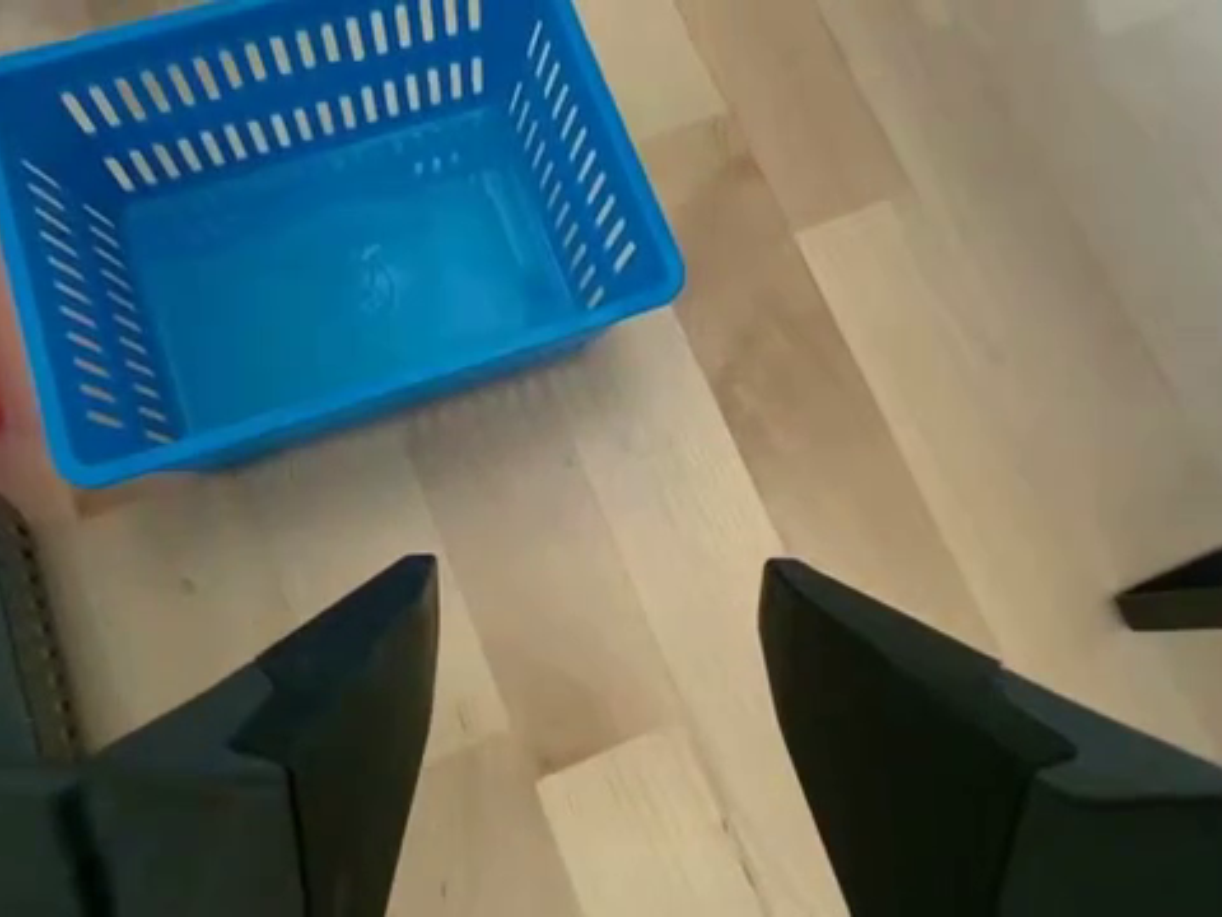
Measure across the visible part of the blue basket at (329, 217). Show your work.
Physical size ≈ 15.1 cm
Edges: (13, 286), (625, 132)
Size in pixels = sqrt((625 - 13)^2 + (286 - 132)^2) = 631 px
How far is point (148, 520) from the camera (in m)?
0.237
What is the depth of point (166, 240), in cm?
25.3
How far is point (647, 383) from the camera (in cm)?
25.4
